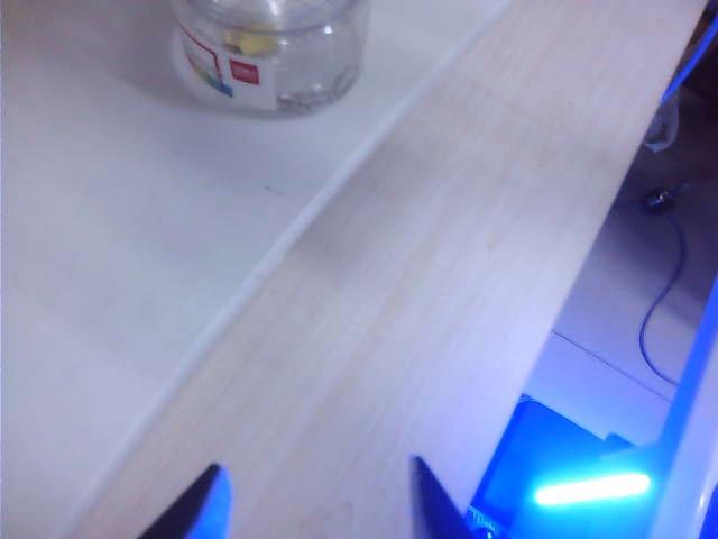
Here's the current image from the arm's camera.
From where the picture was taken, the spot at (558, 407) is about 43.6 inches away.
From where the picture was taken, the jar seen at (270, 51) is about 9.8 inches away.
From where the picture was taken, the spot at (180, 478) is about 10.5 inches away.
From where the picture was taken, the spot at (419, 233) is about 13.0 inches away.
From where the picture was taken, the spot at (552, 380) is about 44.4 inches away.
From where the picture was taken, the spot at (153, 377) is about 8.8 inches away.
